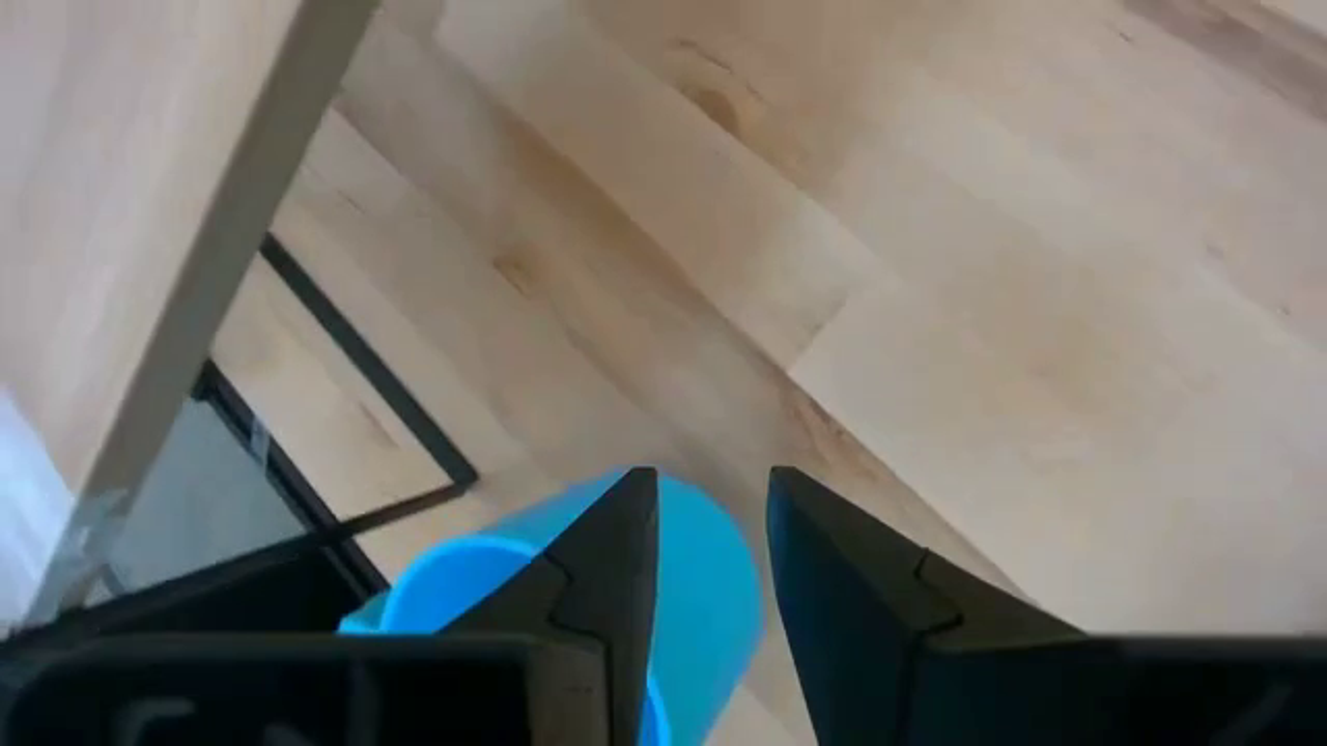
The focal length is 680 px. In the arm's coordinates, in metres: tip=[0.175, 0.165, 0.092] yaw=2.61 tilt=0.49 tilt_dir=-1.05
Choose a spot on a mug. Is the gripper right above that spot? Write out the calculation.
Mug: pixel (710, 587)
Going straight down, the gripper lands at: (845, 397)
Gap right in the image ≈ -0.028 m
Gap up in the image ≈ -0.050 m
Image right, in the arm's axes = (cos(yaw), sin(yaw)) = (cos(2.61), sin(2.61)) = (-0.862, 0.507)
Image up, in the arm's axes = (-sin(yaw), cos(yaw)) = (-0.507, -0.862)
Move = gap right × image right + gap up × image up = -0.028 × (-0.862, 0.507) + (-0.050) × (-0.507, -0.862) = (0.049, 0.029) m
Goal = tip + move = (0.175, 0.165) + (0.049, 0.029) = (0.224, 0.194) m
Length of the move = √(0.049² + 0.029²) = 0.057 m
Lined up (within 0.02 m)? 0.057 ≥ 0.02, so no
